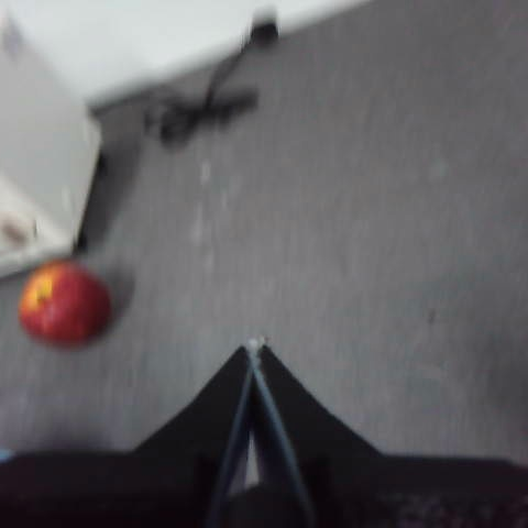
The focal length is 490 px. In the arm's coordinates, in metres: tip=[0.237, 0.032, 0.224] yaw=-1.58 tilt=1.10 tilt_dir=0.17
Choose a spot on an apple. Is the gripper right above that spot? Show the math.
Apple: pixel (64, 301)
Going straight down, the gripper lands: below the picture
Gap right in the picture ≈ -0.224 m
Gap up in the picture ≈ 0.178 m
Picture right, in the arm's axes = (cos(yaw), sin(yaw)) = (cos(-1.58), sin(-1.58)) = (-0.009, -1.000)
Picture up, in the arm's axes = (-sin(yaw), cos(yaw)) = (1.000, -0.009)
Move = gap right × picture right + gap up × picture up = -0.224 × (-0.009, -1.000) + 0.178 × (1.000, -0.009) = (0.180, 0.222) m
Target = tip + move = (0.237, 0.032) + (0.180, 0.222) = (0.417, 0.254) m
Length of the move = √(0.180² + 0.222²) = 0.286 m
Lined up (within 0.02 m)? 0.286 ≥ 0.02, so no
